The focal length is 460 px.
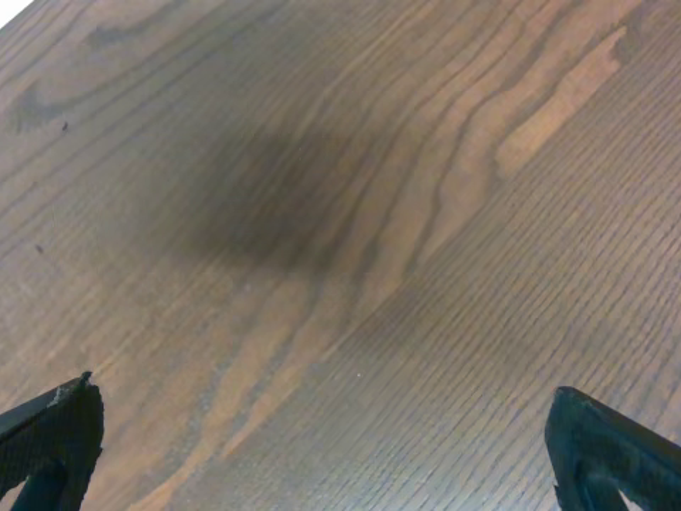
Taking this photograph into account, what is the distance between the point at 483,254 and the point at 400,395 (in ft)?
0.291

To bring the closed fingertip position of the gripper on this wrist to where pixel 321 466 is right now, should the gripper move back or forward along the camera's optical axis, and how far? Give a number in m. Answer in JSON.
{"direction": "forward", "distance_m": 0.144}

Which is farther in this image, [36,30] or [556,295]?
[36,30]

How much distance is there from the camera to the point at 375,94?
28.9cm

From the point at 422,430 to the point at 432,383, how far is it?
24mm

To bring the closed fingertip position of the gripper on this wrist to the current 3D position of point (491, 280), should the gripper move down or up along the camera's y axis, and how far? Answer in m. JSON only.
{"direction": "up", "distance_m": 0.021}

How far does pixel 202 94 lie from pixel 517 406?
10.49 inches

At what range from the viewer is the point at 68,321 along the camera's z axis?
0.271 meters

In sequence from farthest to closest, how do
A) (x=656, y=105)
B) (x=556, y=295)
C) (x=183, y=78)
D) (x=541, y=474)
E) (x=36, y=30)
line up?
(x=36, y=30) → (x=183, y=78) → (x=656, y=105) → (x=556, y=295) → (x=541, y=474)

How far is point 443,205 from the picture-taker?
0.876 feet

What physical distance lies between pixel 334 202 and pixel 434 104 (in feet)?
0.286

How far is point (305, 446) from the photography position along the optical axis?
0.793 ft

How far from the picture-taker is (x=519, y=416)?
23.6 cm

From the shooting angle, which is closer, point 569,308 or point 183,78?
point 569,308

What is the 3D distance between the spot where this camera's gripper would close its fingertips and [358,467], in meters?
0.161

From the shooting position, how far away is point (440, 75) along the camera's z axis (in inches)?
11.35

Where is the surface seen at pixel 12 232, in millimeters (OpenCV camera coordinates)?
(-216, -15, 290)

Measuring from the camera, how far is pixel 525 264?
0.836 ft

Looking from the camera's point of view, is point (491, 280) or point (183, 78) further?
point (183, 78)

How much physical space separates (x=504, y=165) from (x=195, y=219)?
187 millimetres

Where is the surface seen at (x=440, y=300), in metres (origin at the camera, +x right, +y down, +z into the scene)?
(0.054, 0.024, 0.254)

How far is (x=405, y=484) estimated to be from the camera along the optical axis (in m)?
0.233

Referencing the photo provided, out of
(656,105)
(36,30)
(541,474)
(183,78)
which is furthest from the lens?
(36,30)

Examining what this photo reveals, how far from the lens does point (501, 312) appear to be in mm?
249

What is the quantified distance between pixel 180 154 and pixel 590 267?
251 millimetres

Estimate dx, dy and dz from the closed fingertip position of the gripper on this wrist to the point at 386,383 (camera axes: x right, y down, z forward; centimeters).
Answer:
(2.9, 3.4, 15.1)

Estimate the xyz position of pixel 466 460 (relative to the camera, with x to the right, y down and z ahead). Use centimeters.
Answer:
(6.3, 10.3, 23.3)
